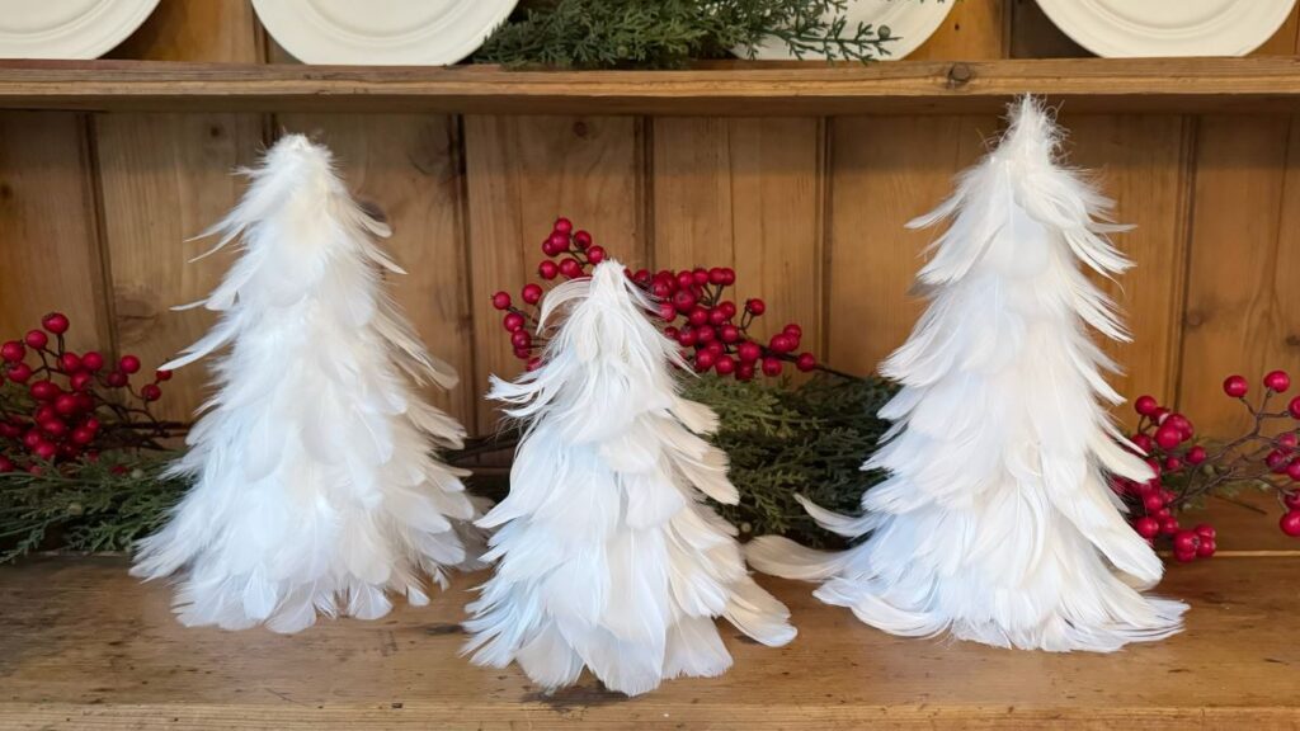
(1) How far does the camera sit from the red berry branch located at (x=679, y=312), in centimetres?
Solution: It's about 82.4 cm away.
